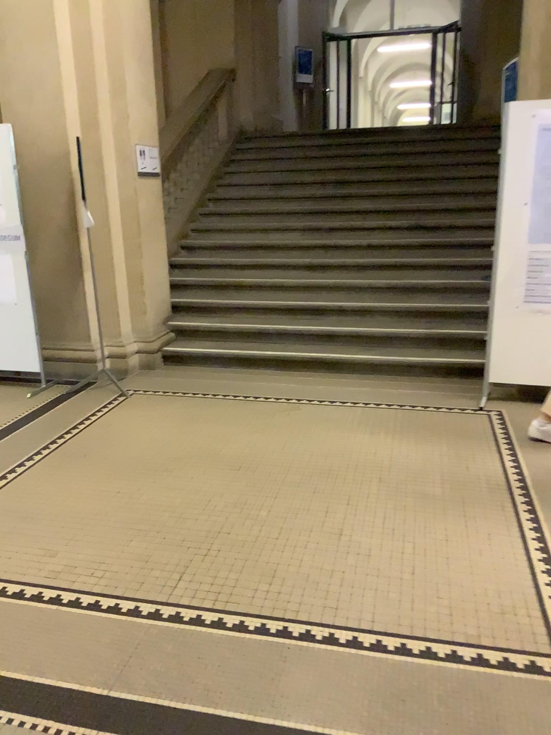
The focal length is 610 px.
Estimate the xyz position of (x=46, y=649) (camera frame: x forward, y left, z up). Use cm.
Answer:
(204, 76, -96)

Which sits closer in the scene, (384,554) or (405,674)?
(405,674)

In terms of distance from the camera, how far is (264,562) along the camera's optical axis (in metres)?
2.47

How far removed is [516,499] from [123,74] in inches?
167

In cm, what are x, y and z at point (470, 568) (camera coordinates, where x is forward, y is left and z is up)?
(240, -77, -82)

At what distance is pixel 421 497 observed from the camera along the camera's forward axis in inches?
117

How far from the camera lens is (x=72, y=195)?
4.65m

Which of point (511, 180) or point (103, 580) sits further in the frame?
point (511, 180)

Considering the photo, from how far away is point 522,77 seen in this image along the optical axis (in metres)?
4.20

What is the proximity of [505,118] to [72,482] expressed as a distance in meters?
3.41

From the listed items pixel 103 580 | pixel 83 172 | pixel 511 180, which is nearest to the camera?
pixel 103 580

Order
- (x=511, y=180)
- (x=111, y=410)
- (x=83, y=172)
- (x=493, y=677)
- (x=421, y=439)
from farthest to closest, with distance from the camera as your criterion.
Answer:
(x=83, y=172) > (x=111, y=410) > (x=511, y=180) > (x=421, y=439) > (x=493, y=677)

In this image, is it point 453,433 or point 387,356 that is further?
point 387,356

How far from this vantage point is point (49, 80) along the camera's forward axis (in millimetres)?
4461

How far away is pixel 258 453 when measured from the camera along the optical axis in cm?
352

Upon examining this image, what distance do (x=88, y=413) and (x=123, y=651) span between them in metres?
2.37

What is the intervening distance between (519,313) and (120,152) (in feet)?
10.8

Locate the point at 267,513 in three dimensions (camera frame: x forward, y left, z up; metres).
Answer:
(2.85, 0.03, -0.72)

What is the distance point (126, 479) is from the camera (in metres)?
3.22

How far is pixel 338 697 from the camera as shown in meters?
1.81

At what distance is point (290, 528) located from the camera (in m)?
2.72

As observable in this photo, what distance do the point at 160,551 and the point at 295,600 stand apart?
25.3 inches

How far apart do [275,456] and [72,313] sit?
2.36 m
